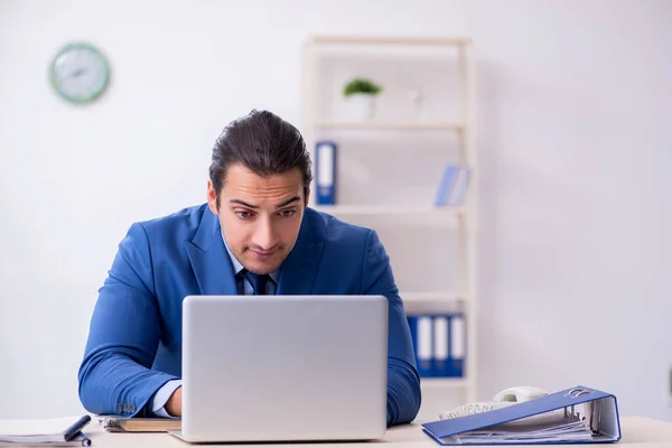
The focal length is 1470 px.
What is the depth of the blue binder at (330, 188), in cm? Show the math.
Edge pixels: (326, 140), (326, 205)
Physical size parallel to the image plane: about 32.9 cm
Size in the image = 205 - 140 = 65 px
Depth = focal length * physical size / size in the image = 1470 * 32.9 / 65 = 744.0 cm
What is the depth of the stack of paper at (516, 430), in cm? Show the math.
Edge pixels: (440, 438), (593, 436)
Physical size parallel to the image plane: about 41.0 cm
Size in the image = sqrt((593 - 440)^2 + (438 - 436)^2) = 153 px
Depth = focal length * physical size / size in the image = 1470 * 41.0 / 153 = 393.9 cm
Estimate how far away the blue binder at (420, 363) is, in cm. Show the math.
Edge pixels: (415, 316), (427, 377)
Physical size parallel to the image plane: about 31.4 cm
Size in the image = sqrt((427 - 415)^2 + (377 - 316)^2) = 62 px
Depth = focal length * physical size / size in the image = 1470 * 31.4 / 62 = 744.5 cm
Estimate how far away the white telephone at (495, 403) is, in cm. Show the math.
Edge pixels: (438, 416), (540, 388)
Physical size parallel to the image plane: about 33.4 cm
Size in the image = sqrt((540 - 438)^2 + (416 - 388)^2) = 106 px
Depth = focal length * physical size / size in the image = 1470 * 33.4 / 106 = 463.2 cm
